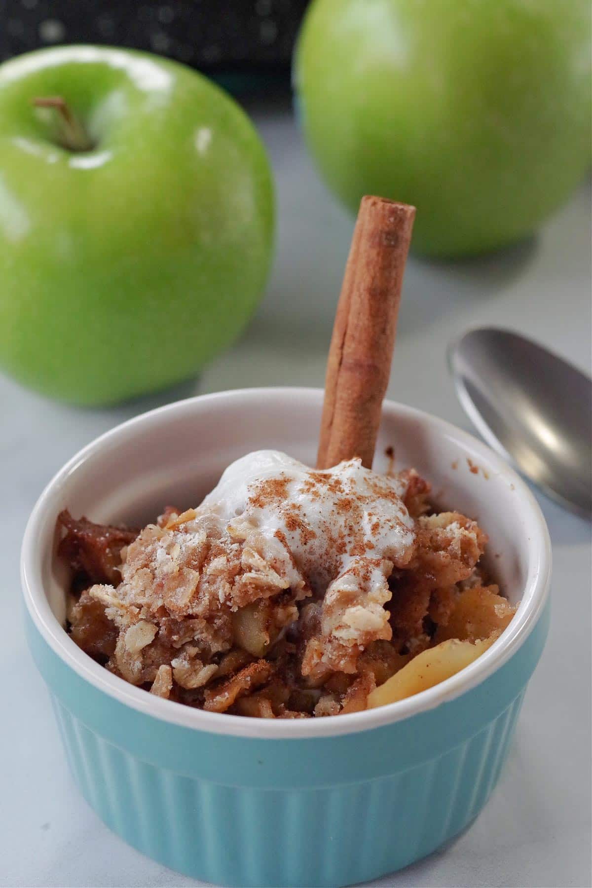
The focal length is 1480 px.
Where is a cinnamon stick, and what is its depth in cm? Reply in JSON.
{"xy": [365, 332], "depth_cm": 28.6}
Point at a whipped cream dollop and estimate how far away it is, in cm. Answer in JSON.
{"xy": [322, 541], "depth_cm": 25.6}
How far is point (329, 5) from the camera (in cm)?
39.6
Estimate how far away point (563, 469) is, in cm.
33.2
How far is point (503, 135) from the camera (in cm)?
37.7
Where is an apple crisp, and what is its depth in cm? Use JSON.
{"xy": [285, 590], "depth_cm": 25.3}
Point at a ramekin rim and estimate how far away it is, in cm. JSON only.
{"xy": [312, 723], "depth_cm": 22.7}
